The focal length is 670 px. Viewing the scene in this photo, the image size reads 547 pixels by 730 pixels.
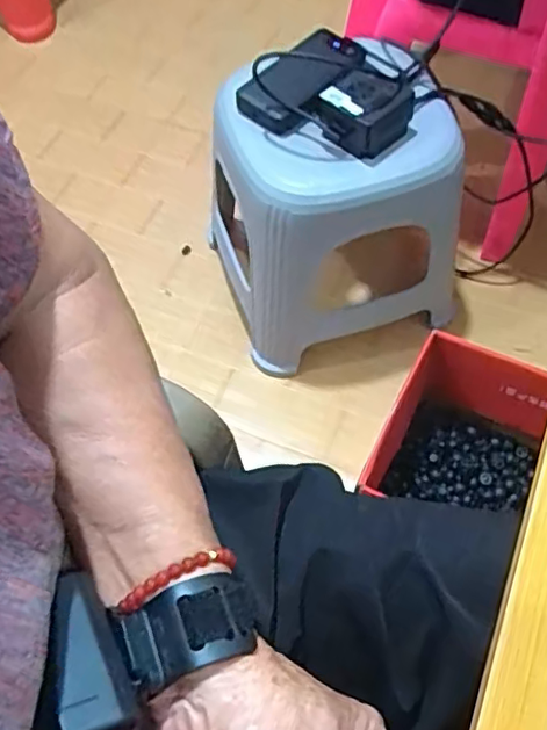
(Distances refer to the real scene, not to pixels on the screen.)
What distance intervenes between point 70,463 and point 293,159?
55.4cm

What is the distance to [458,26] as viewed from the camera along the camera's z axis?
0.852 m

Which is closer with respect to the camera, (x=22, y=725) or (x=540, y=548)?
(x=22, y=725)

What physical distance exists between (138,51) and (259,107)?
0.897 meters

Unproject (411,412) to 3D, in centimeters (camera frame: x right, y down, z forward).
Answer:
(17.5, 6.0, 85.1)

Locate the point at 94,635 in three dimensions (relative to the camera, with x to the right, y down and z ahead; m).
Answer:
(-0.072, 0.109, 0.268)

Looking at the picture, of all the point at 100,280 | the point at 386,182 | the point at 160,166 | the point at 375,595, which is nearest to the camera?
the point at 100,280

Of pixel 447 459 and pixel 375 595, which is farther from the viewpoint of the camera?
pixel 447 459

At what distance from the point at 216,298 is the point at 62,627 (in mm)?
795

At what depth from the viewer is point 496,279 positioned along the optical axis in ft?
3.442

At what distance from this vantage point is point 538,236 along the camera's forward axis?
1.065 meters

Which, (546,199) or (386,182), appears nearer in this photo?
(386,182)

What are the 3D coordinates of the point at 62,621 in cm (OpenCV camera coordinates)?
(-8.5, 10.3, 26.7)

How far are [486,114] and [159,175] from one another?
60.6 cm

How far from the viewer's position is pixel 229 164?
2.655 ft

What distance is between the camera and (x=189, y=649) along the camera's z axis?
0.266 metres

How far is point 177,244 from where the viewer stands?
1.099 m

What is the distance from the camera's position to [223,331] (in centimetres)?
100.8

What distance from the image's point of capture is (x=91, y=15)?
1.572m

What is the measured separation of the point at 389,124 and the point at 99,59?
1.065 meters

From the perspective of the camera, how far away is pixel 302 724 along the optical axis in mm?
259

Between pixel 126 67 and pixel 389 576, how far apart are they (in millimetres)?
1443

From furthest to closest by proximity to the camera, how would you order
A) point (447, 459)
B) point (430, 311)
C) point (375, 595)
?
point (430, 311) > point (447, 459) > point (375, 595)
